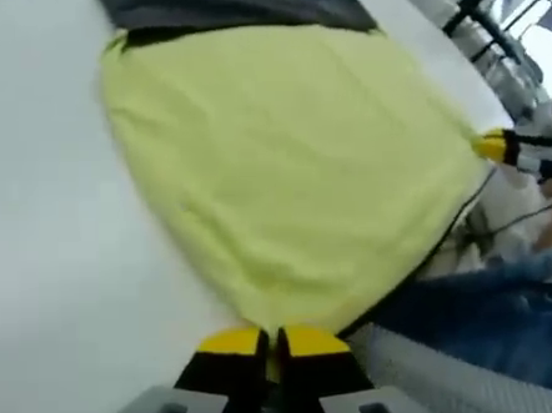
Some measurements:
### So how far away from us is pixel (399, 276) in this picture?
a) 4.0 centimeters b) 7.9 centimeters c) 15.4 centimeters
c) 15.4 centimeters

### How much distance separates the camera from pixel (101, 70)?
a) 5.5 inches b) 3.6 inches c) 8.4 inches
a) 5.5 inches

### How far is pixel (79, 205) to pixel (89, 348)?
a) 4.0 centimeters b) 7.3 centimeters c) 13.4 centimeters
b) 7.3 centimeters

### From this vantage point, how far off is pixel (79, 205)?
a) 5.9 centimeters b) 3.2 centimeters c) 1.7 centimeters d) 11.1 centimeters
d) 11.1 centimeters

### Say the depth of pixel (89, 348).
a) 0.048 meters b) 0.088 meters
b) 0.088 meters

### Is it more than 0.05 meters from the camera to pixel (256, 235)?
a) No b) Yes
b) Yes

